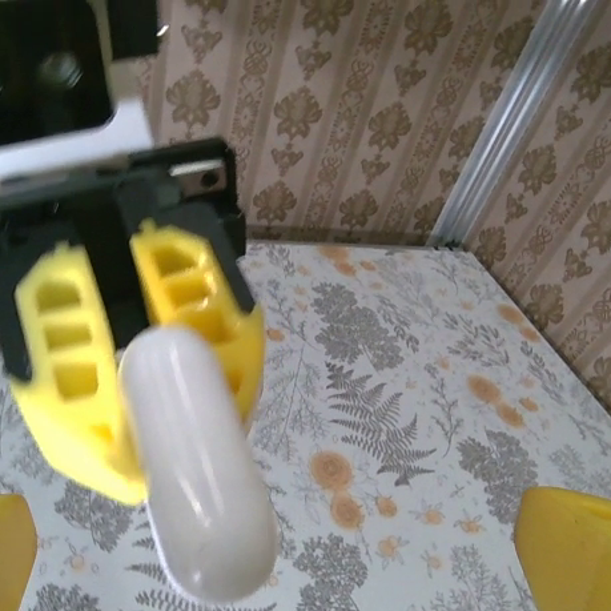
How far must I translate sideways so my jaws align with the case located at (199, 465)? Around 0.015 metres left.
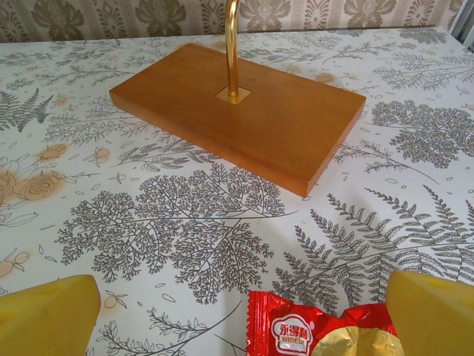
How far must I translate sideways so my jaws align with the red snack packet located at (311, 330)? Around 0.033 metres right.
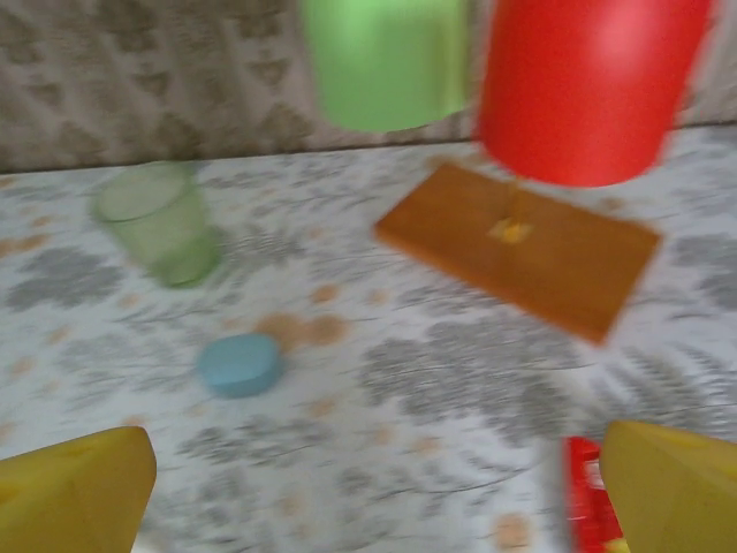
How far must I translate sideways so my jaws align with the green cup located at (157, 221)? Around 0.164 metres left.
